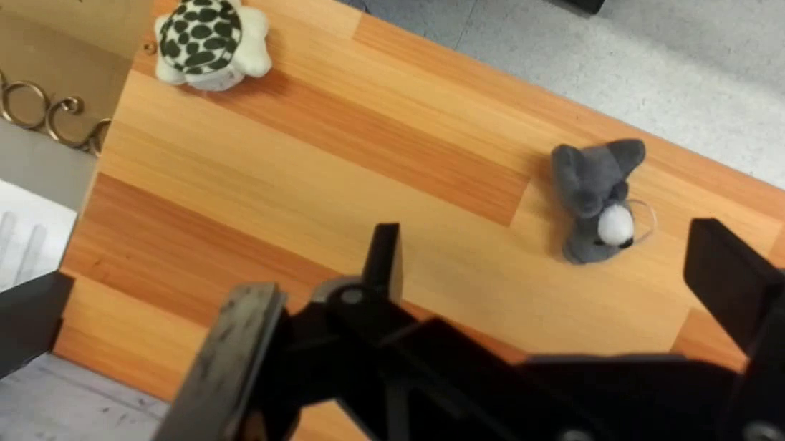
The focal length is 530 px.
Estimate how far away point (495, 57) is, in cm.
87.6
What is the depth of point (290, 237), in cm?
29.5
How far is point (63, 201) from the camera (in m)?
0.317
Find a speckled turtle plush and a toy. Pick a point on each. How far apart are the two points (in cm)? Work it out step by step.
Speckled turtle plush: pixel (211, 34), depth ≈ 25.7 cm
Toy: pixel (590, 170), depth ≈ 26.7 cm
Gap in the image plane ≈ 19.9 cm
Depth gap = 26.7 - 25.7 = 1.0 cm
Straight-line distance = sqrt(gap in the image plane^2 + depth gap^2) = sqrt(19.9^2 + 1.0^2) = 19.9 cm
